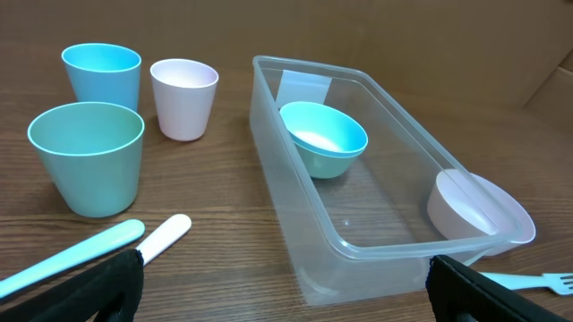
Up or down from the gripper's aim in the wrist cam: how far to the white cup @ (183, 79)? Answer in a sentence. Measured in the wrist cam image, the white cup @ (183, 79)'s vertical distance from the end effector's aim line is 4 millimetres up.
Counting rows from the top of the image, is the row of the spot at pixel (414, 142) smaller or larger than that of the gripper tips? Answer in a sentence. The row number is smaller for the spot at pixel (414, 142).
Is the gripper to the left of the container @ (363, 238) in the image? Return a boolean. true
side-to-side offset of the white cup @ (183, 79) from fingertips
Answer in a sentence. The off-center distance of the white cup @ (183, 79) from the gripper centerline is 133 millimetres left.
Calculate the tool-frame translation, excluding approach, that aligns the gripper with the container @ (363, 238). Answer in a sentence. The sideways and vertical offset from the gripper's axis to the container @ (363, 238) is 84 millimetres right and 147 millimetres down.
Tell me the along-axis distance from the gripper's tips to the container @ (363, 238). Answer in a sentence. The approach depth from the fingertips to the container @ (363, 238) is about 183 millimetres.
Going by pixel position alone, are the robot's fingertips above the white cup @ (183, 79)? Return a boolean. False.
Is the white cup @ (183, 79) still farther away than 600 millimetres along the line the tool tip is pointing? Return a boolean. false
